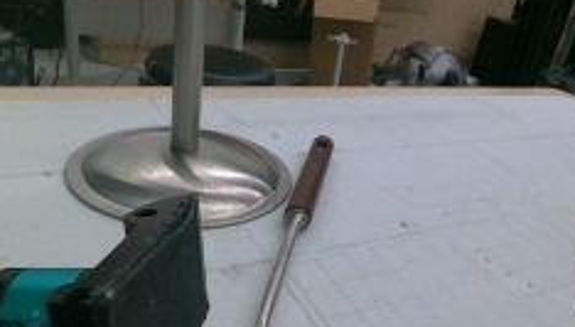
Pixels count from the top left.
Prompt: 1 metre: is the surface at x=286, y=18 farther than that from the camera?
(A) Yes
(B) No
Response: A

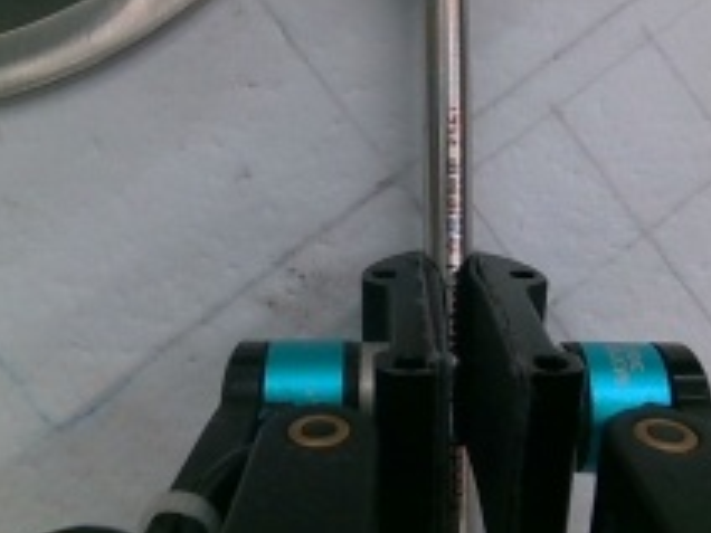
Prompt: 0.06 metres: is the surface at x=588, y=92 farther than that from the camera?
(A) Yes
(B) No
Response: A

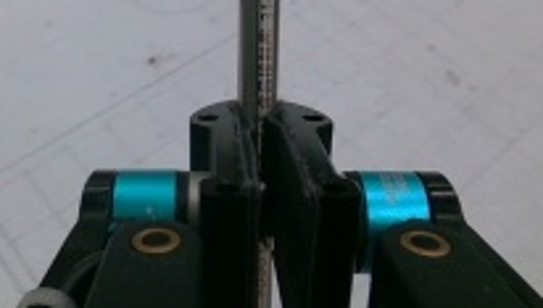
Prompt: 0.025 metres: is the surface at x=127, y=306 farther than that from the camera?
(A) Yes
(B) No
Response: A

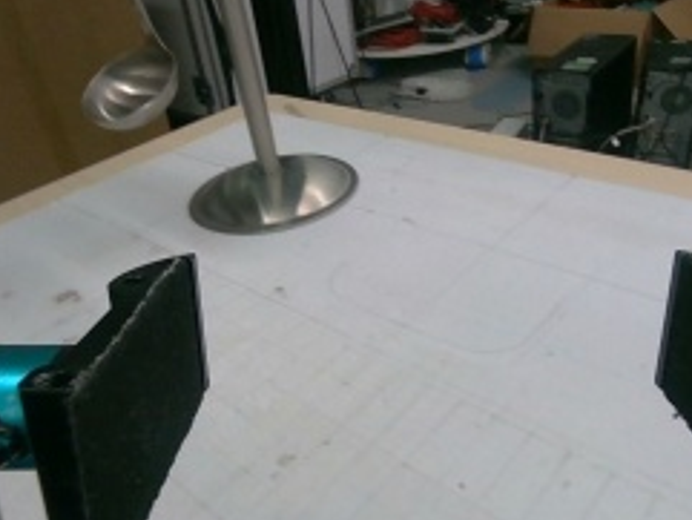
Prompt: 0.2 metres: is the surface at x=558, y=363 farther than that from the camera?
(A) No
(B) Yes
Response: B

